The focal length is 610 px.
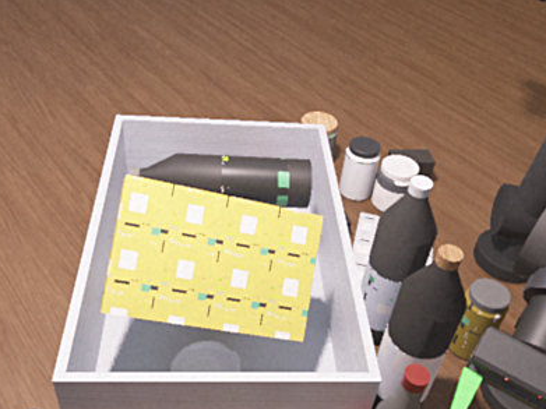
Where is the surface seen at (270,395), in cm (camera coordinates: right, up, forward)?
(-0.3, -24.3, 75.1)

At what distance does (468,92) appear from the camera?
174.5 centimetres

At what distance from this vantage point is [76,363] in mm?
776

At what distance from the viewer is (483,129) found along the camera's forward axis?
159.5cm

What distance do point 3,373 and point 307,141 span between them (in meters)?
0.69

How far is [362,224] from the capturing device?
4.043 ft

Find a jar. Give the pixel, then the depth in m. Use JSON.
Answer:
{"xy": [359, 168], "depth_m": 1.252}

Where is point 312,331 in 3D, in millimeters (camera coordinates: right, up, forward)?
(67, -215, 1012)

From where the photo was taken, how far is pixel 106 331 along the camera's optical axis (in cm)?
97.5

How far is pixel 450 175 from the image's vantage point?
141.7 centimetres

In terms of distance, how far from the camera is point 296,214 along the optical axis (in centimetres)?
86.7

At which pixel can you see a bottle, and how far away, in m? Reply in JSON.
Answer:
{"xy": [397, 253], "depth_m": 0.872}

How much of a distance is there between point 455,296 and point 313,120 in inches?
27.13

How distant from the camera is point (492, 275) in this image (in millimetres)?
1155
